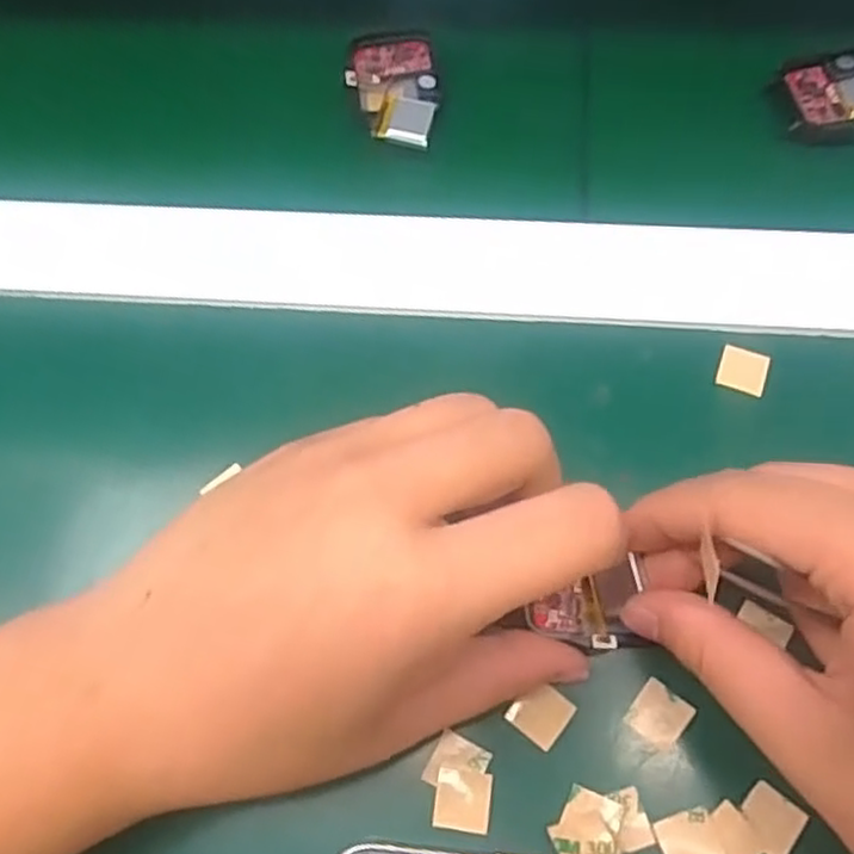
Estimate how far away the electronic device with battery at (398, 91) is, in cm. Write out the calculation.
Edge pixels: (401, 34), (401, 145)
Actual span ≈ 4.3 cm
Apparent span = 145 − 34 = 111 px
Focal length ≈ 800 px
Distance from the camera = focal length × actual span ÷ apparent span = 800 × 4.3 ÷ 111 = 31.0 cm
